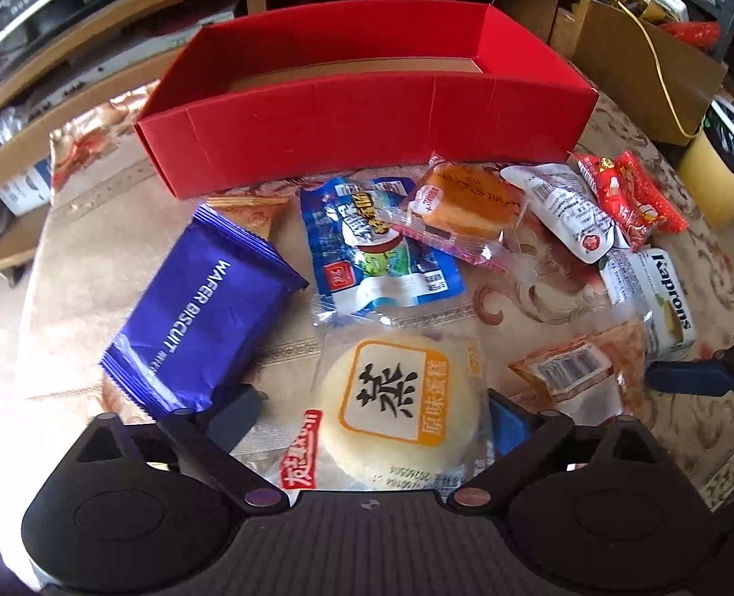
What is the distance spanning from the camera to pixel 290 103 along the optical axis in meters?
0.163

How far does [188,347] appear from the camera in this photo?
14.7 cm

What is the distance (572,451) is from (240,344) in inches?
5.26

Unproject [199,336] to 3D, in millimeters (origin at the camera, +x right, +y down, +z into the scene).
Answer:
(-76, 17, 149)

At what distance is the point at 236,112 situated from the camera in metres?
0.160

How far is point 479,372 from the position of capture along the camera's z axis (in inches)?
4.67

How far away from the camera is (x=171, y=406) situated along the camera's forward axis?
13.9 centimetres

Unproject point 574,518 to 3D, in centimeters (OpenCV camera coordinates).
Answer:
(3.7, 3.9, 4.6)

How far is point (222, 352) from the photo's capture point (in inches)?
5.77

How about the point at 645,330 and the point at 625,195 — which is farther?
the point at 625,195

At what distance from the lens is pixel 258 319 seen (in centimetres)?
15.2

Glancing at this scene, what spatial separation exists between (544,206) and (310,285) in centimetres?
15.0

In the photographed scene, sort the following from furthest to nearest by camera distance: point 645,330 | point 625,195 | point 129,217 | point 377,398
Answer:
point 129,217, point 625,195, point 645,330, point 377,398

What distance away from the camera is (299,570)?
0.133 ft

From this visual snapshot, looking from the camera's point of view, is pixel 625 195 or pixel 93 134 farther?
pixel 93 134

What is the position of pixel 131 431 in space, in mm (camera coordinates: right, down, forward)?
(-66, 37, 78)

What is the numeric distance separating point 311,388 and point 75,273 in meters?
0.190

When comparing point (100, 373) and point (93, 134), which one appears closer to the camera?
point (100, 373)

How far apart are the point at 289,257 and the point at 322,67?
0.228 metres

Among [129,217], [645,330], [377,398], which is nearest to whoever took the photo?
[377,398]

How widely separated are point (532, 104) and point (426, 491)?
214 mm

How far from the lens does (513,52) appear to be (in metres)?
0.239

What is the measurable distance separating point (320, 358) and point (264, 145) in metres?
0.124
